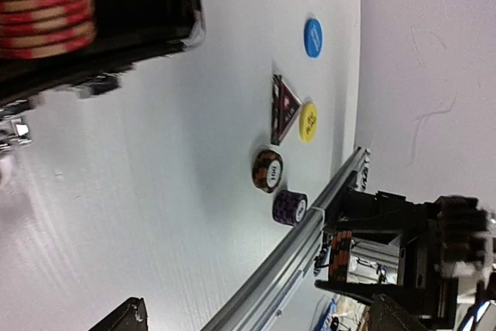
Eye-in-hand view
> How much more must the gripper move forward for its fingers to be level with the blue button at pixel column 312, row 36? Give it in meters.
0.300
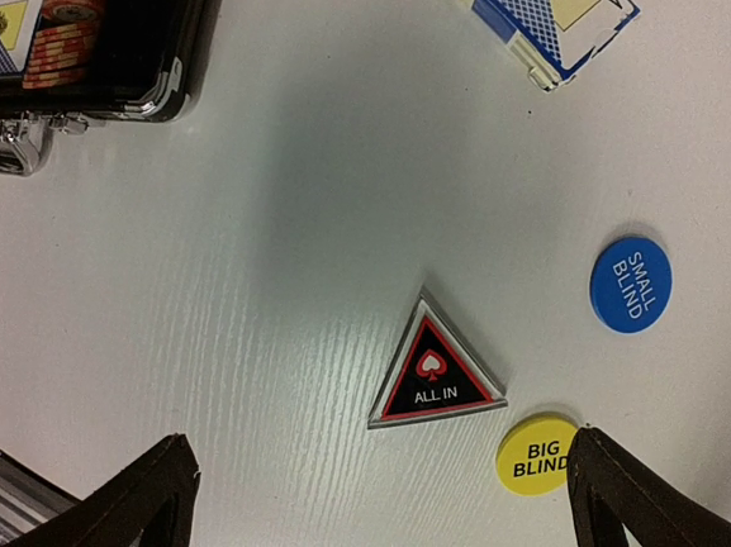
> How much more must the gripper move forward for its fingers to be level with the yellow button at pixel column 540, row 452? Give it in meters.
0.072
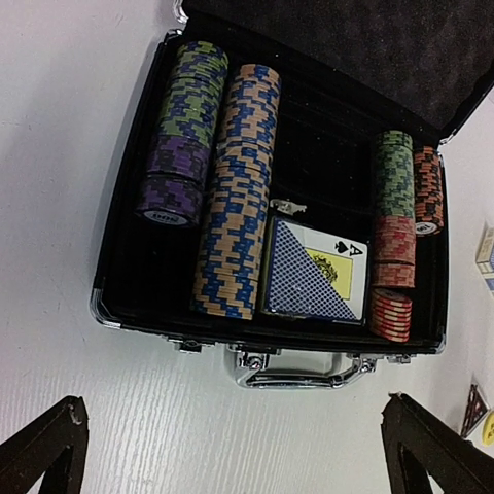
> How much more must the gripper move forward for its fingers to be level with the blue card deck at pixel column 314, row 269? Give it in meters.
0.151
